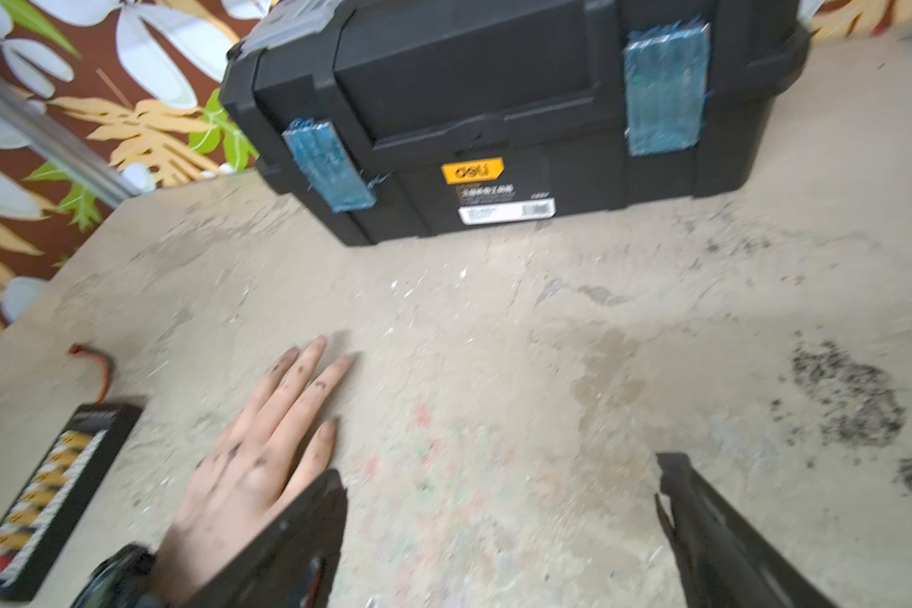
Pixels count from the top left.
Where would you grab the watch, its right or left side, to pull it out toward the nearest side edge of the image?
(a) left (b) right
a
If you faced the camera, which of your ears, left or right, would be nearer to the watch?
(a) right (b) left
a
